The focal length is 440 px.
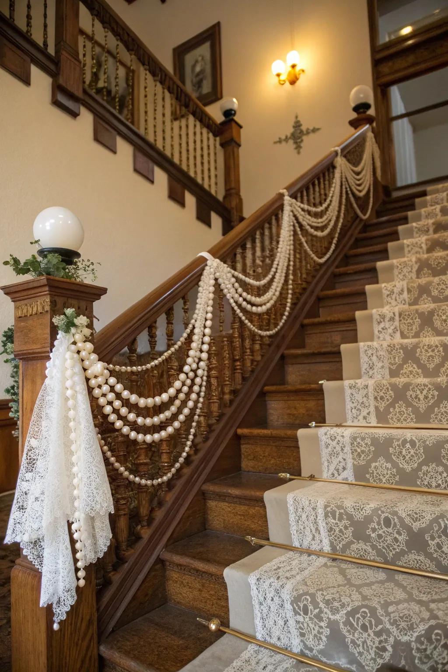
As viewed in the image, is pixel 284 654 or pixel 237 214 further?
pixel 237 214

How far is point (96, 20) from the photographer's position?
5238mm

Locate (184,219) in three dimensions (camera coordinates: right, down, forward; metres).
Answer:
(-0.32, -0.96, 3.61)

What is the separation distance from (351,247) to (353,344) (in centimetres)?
142

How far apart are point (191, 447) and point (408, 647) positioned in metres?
0.93

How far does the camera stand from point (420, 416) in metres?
1.58

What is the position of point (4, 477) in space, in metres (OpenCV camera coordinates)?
(-1.29, 0.83, 2.58)

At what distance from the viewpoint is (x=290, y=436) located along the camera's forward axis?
1.71 meters

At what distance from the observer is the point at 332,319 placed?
231 centimetres

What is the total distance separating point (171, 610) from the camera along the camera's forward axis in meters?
1.37

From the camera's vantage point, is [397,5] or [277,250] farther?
[397,5]

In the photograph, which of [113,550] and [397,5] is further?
[397,5]

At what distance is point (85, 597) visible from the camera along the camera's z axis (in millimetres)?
1162

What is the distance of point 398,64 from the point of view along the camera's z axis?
4320mm

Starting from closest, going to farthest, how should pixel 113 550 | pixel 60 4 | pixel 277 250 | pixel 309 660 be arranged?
pixel 309 660, pixel 113 550, pixel 277 250, pixel 60 4

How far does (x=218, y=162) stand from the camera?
444 cm

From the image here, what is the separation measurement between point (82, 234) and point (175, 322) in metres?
2.18

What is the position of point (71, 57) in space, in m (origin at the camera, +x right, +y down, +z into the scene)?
(-0.91, -1.67, 2.64)

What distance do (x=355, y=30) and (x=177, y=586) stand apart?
17.1 feet

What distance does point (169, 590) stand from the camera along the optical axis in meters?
1.41

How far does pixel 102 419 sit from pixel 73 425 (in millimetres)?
193

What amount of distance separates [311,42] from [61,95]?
3.36 m

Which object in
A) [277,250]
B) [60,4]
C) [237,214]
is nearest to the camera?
[277,250]
